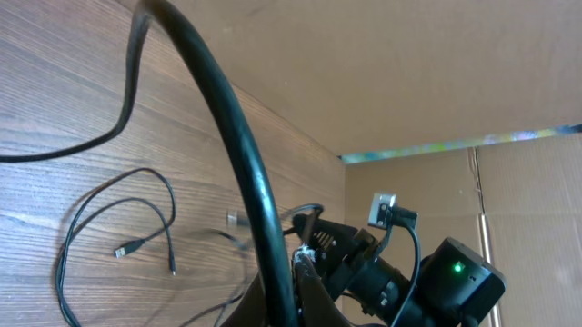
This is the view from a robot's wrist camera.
1. camera to the point at (57,242) distance pls
A. 851 millimeters
B. 399 millimeters
C. 582 millimeters
B
2. Estimate how far from the lens the point at (556,174) is.
A. 366 millimeters
B. 170 millimeters
C. 788 millimeters
C
3. Between the point at (358,163) and the point at (55,63), which is at greater depth?
A. the point at (358,163)
B. the point at (55,63)
A
